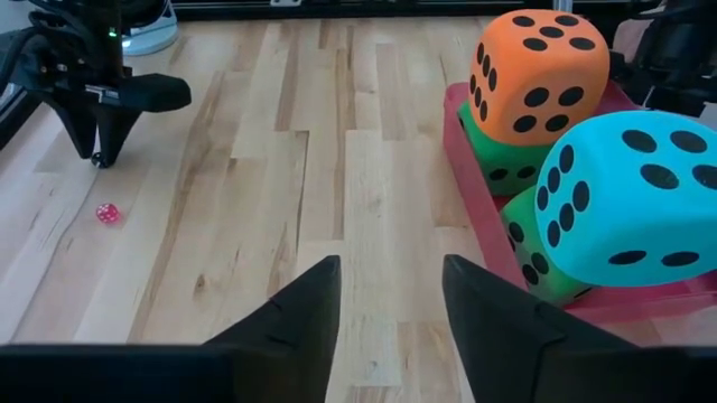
(1) If this scene were split into depth-ordered layers for compositing, would the layer for the green die at [505, 157] sit below the layer for the teal die at [622, 196]?
Solution: Yes
(2) Tearing strips off a print of this image starting at its bottom, which of the teal die at [622, 196] or the orange die at [537, 73] is torn away first?
Solution: The teal die
(3) With y measured upward from the image's bottom edge, which of the orange die at [537, 73] or the teal die at [622, 196] comes first when sorting by y descending?
Solution: The orange die
(4) Would the orange die at [537, 73] mostly fit inside a crop of the image's right half?
Solution: Yes
(5) If the green die at [505, 157] and the teal die at [622, 196] were towed in a line straight toward the camera, would the teal die at [622, 196] be in front?
Solution: Yes
